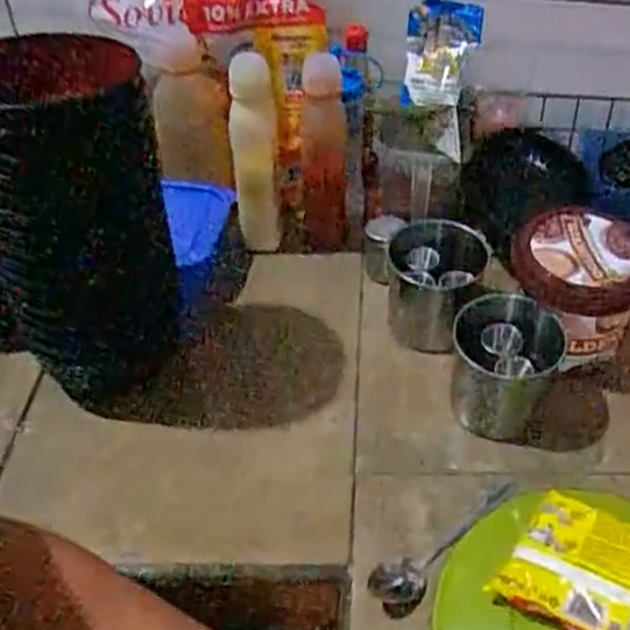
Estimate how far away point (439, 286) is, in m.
0.779
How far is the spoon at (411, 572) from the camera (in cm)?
65.6
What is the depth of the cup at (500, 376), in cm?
74.7
